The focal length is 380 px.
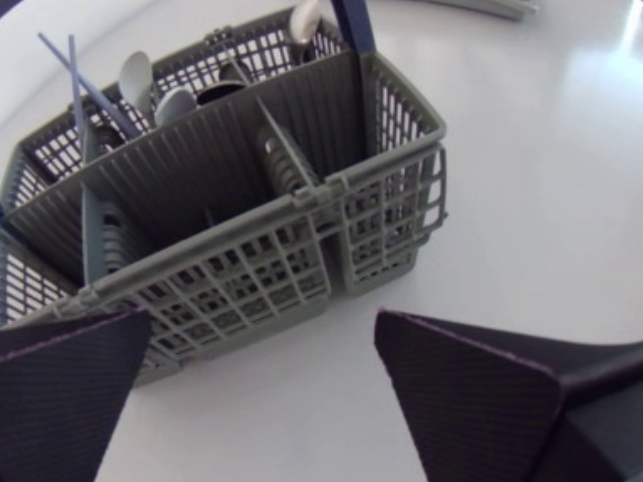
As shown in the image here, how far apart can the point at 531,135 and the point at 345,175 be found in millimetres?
239

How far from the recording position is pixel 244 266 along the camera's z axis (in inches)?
5.88

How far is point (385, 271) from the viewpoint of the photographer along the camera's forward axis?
8.65 inches

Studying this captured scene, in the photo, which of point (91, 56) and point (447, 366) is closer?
point (447, 366)

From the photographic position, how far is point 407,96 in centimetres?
15.7

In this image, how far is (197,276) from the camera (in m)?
0.146

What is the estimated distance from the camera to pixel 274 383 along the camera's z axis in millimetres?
213

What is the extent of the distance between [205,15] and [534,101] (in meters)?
0.471

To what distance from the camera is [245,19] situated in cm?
45.7

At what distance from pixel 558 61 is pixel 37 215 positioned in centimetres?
49.2

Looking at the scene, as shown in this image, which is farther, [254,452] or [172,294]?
[254,452]

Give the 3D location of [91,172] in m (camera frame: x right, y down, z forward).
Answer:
(-0.114, -0.034, 0.162)

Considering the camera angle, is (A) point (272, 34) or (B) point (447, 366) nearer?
(B) point (447, 366)

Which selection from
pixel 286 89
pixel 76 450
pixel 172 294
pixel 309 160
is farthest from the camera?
pixel 309 160

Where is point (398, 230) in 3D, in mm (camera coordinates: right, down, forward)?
(39, -5, 188)

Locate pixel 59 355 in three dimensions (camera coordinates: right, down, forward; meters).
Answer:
(-0.048, 0.023, 0.057)

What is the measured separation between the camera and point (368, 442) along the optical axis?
0.622 feet

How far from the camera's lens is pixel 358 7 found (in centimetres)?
15.1

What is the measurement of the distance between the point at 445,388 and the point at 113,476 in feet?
0.743

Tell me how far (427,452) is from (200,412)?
0.549 ft

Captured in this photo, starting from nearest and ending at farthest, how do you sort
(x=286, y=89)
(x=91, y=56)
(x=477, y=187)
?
(x=286, y=89) → (x=477, y=187) → (x=91, y=56)

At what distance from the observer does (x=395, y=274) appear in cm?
23.0

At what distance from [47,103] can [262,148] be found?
1.616 ft
